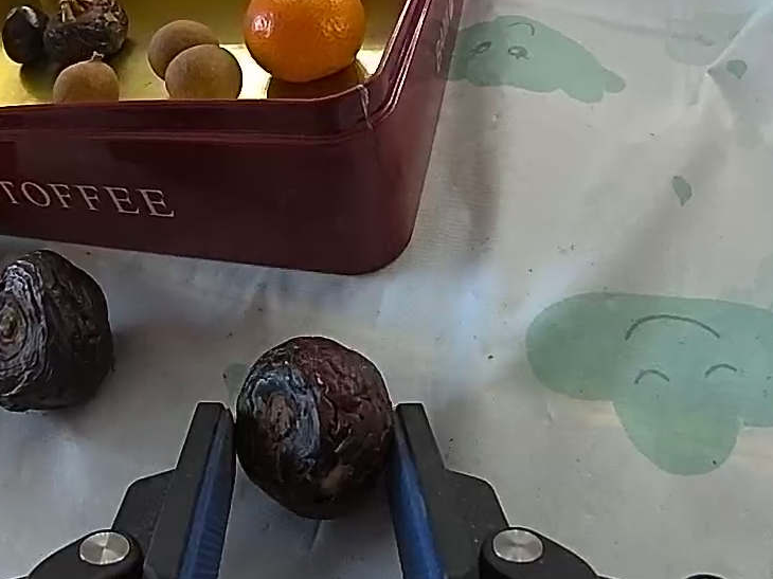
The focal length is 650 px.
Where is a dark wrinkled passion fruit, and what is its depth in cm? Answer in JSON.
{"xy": [315, 439], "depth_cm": 10.4}
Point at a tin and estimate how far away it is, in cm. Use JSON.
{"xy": [124, 175], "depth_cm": 15.4}
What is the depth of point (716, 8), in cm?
21.2
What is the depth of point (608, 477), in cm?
11.4
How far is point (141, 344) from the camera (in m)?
0.157
